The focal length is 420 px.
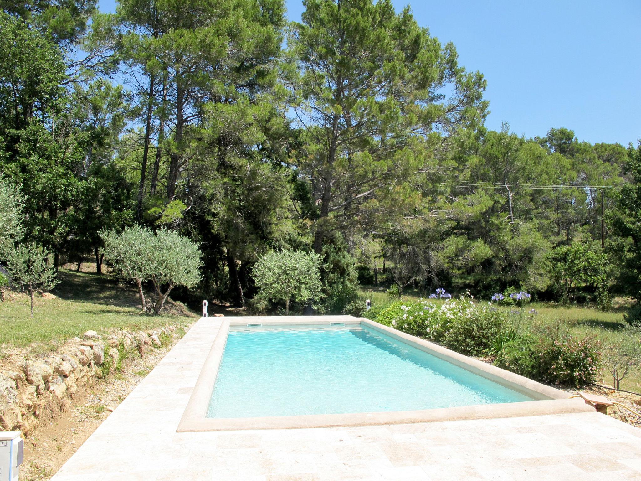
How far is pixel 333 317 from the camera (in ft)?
45.4

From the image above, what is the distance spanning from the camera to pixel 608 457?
367 centimetres

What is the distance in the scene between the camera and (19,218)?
13.2 meters

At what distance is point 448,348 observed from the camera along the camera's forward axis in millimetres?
9047

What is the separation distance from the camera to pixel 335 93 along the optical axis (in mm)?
16531

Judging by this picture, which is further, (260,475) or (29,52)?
(29,52)

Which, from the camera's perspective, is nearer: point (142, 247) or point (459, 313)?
point (459, 313)

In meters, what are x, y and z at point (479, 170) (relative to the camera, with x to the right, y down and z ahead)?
(9.46, -4.15, 25.27)

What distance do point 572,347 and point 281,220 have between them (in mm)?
12275

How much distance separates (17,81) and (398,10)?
582 inches

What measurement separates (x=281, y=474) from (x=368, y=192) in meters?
13.7

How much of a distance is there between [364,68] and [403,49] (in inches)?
85.9

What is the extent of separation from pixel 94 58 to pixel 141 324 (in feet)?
49.2

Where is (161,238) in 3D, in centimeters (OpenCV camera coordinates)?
(-475, -7, 1266)

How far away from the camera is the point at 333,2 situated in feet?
52.8

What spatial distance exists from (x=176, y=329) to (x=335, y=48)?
11.6 m

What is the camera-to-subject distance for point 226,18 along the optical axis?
54.6 feet

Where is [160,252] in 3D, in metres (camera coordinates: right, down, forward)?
(-4.59, 0.35, 12.14)

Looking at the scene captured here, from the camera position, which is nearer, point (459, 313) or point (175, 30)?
point (459, 313)

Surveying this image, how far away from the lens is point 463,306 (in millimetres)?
10148

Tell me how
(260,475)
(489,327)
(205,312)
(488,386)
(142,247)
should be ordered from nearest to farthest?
(260,475)
(488,386)
(489,327)
(142,247)
(205,312)

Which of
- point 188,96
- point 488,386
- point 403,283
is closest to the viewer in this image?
point 488,386

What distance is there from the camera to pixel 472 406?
4.78 metres
